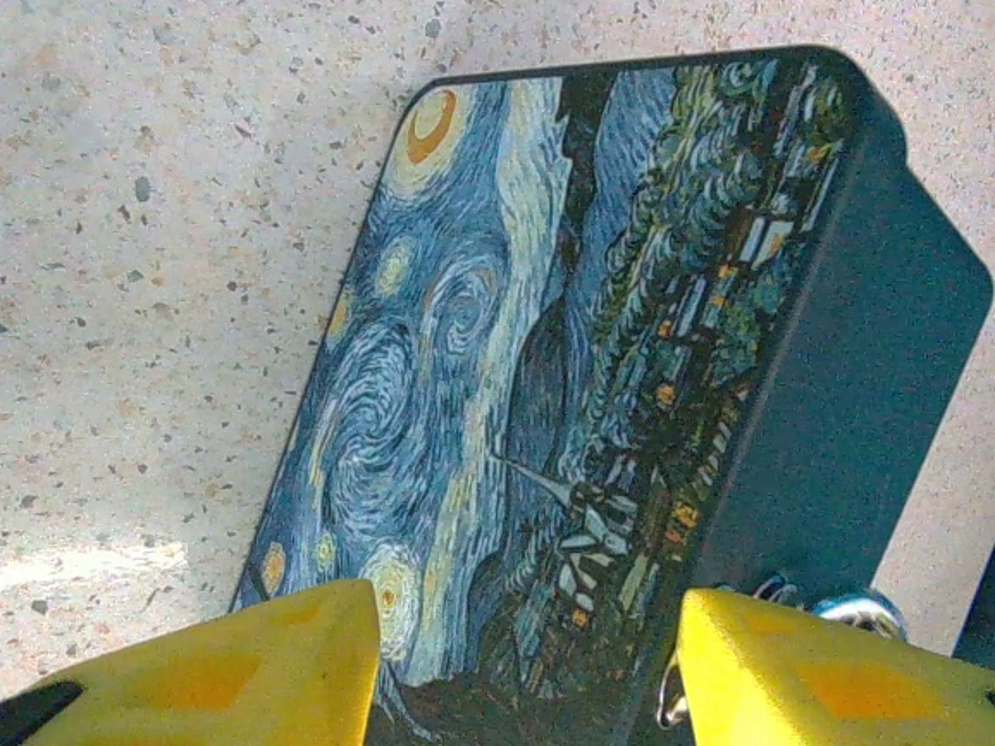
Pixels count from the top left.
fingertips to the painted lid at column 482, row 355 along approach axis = 5.4 cm
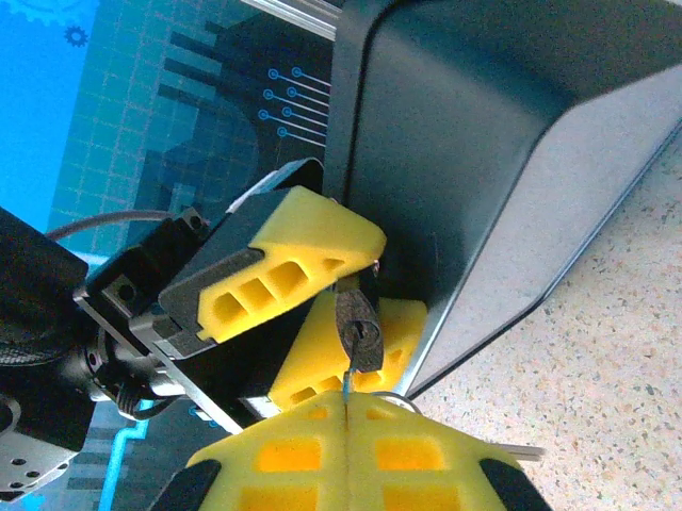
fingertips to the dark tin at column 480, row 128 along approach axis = 4.4 cm
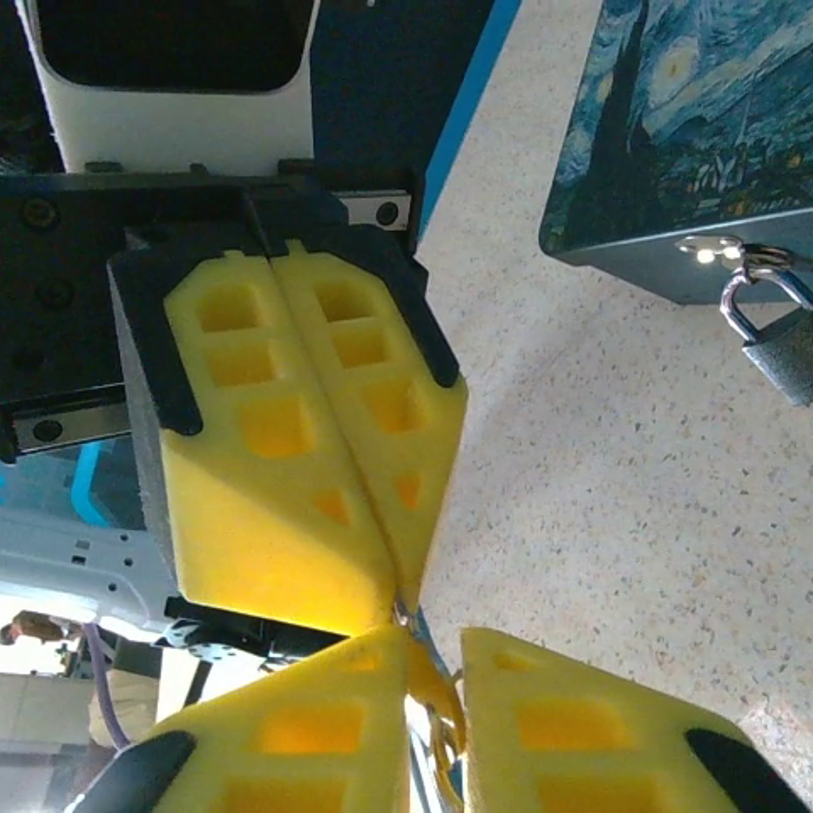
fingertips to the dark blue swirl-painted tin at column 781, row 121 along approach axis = 12.3 cm
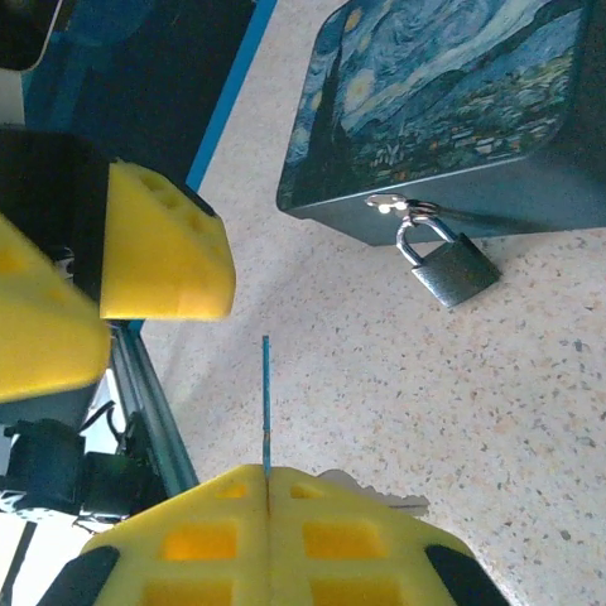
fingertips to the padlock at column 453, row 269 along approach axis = 15.6 cm
